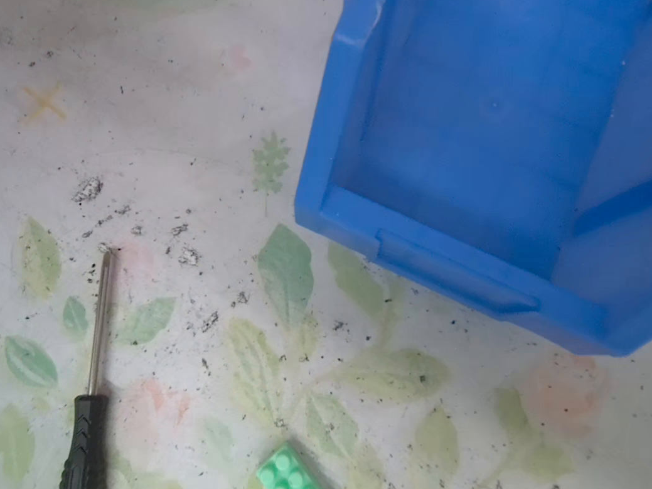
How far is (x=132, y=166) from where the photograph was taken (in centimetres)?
24.3

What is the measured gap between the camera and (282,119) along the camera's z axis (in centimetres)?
25.2

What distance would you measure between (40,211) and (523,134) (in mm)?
281

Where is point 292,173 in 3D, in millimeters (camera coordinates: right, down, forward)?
(-20, -37, 246)

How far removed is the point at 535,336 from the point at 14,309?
0.286 meters

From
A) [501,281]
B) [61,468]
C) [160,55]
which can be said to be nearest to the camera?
[501,281]

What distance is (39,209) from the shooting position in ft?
0.774

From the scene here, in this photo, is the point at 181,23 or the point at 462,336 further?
the point at 181,23

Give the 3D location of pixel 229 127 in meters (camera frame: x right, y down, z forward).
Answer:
(-0.057, -0.063, 0.250)

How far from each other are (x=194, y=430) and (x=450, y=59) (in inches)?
9.67

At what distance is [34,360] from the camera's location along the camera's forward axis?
21.9 centimetres

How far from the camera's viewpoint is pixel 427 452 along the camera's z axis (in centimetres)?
21.7

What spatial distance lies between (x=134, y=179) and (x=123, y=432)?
0.131m

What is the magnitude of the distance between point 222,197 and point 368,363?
0.392 feet

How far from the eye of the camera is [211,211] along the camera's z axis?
0.785 feet

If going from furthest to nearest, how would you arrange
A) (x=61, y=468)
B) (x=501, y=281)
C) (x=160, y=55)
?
(x=160, y=55)
(x=61, y=468)
(x=501, y=281)

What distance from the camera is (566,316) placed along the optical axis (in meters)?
0.179

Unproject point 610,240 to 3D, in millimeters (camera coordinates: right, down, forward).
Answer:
(133, -1, 205)

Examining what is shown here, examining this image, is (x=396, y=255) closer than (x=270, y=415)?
Yes

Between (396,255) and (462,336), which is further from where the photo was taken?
(462,336)

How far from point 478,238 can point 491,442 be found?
0.102 m

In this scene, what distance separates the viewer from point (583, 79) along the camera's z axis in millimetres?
263

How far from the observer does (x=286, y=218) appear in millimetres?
240
